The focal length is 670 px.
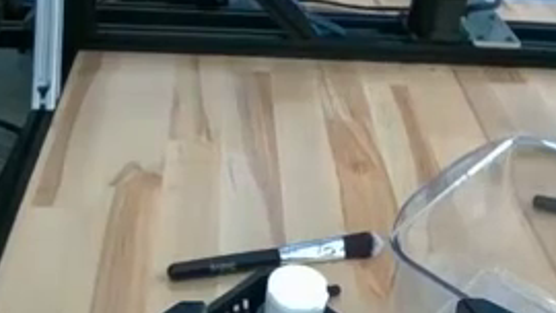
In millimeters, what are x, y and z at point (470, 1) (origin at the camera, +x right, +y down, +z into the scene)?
(207, -166, 738)

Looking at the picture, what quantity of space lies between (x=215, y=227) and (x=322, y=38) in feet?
0.939

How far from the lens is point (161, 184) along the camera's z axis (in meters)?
0.505

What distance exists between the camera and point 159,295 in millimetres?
414

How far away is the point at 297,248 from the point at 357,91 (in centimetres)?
23.6

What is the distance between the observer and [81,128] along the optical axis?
0.558 metres

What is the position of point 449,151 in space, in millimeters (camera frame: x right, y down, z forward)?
(145, -4, 570)

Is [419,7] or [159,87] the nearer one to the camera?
[159,87]

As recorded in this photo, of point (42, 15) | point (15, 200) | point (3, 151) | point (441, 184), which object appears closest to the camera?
point (441, 184)

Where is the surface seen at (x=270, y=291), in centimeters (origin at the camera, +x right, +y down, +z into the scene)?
(-0.3, 5.9, 29.1)

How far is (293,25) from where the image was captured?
67.7 cm

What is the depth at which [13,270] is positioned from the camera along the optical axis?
42.2cm

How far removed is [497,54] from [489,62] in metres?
0.012

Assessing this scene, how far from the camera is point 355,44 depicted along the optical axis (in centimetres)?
68.7

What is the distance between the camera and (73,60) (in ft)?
2.143

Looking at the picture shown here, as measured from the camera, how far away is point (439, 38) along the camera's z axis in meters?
0.693

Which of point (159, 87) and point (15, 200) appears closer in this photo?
point (15, 200)

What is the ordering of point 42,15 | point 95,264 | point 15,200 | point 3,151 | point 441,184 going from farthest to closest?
point 3,151 → point 42,15 → point 15,200 → point 95,264 → point 441,184

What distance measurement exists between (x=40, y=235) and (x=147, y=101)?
0.187 m

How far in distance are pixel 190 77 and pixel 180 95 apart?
0.036 metres

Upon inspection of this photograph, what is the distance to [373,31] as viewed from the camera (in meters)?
0.718

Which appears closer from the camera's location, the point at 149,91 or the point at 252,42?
the point at 149,91

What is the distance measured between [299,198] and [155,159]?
11.9 centimetres
